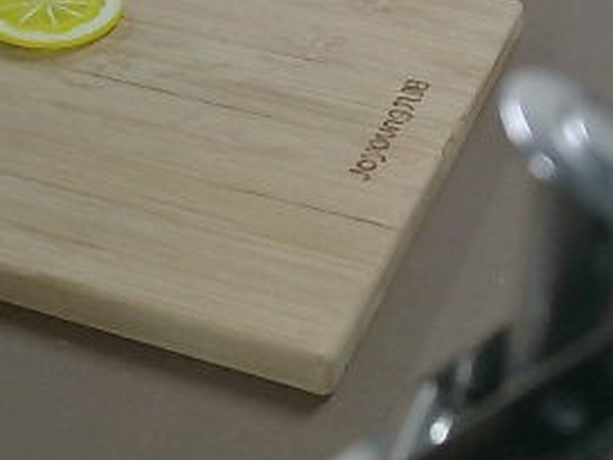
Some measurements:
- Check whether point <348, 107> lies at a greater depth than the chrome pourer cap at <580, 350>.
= yes
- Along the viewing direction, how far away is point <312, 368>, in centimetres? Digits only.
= 31
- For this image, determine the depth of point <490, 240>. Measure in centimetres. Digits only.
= 37
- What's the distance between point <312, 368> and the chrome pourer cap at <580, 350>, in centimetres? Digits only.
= 18
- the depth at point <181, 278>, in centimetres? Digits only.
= 34
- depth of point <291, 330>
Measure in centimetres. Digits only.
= 32
